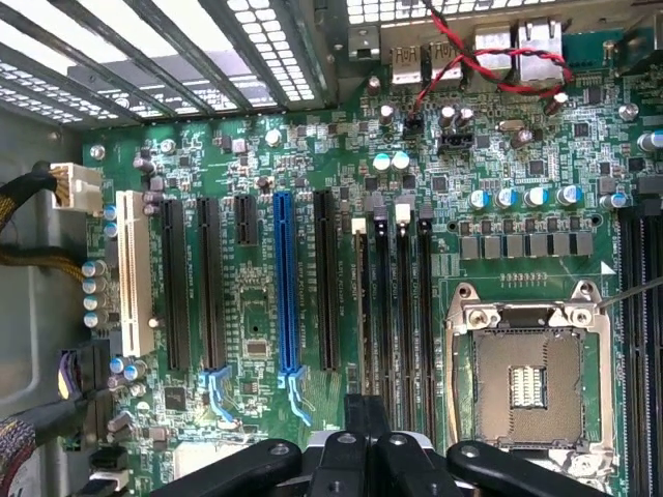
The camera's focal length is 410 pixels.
The camera is separated from the ram near (x=361, y=311) by two hundred six millimetres.
The camera sees the bare processor socket near (x=529, y=384) at a depth of one hundred ninety-seven millimetres.
Going straight from the bare processor socket near (x=529, y=384) to the ram near (x=361, y=311) covers eighty-nine millimetres.
Measured in 3D, the distance from pixel (x=62, y=38) to pixel (x=629, y=151) is two hundred thirty-eight millimetres.
The z-distance from the camera to pixel (x=62, y=38) is one hundred thirty-five millimetres.
